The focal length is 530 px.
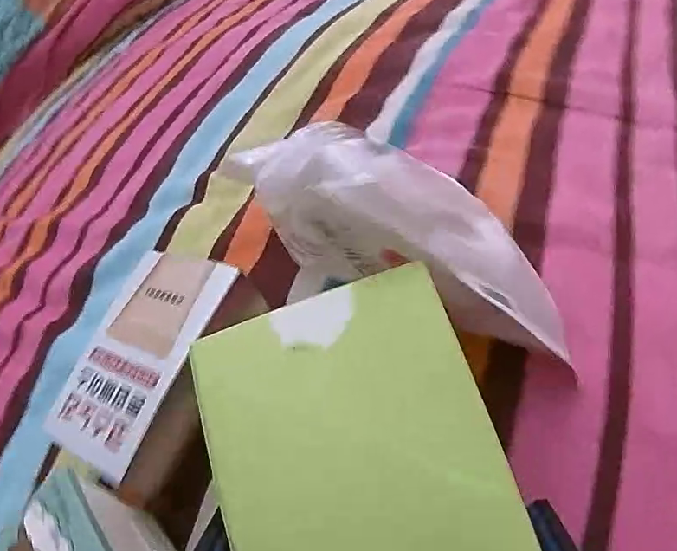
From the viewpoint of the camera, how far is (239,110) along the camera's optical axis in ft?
1.01

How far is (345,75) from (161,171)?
11.9 cm

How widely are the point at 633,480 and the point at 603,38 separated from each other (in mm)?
262

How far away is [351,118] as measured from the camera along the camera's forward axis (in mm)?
265

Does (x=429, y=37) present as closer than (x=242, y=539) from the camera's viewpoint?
No

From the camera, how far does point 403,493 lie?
0.294 ft

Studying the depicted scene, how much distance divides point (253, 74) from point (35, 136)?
0.795ft

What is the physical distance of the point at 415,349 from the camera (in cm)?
10.6

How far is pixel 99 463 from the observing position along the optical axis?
0.14 meters

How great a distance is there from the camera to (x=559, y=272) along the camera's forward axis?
17.2 cm

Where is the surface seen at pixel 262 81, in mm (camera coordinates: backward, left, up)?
(-326, 50, 127)

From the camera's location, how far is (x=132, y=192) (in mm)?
291

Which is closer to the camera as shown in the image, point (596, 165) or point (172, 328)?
point (172, 328)

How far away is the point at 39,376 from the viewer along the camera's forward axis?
8.70 inches

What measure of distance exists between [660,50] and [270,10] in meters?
0.31

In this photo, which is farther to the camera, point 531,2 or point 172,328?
point 531,2

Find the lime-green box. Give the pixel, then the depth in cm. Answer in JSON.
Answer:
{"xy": [370, 480], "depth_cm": 9.3}

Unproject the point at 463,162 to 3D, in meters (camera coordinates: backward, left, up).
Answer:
(-0.221, -0.052, 0.050)
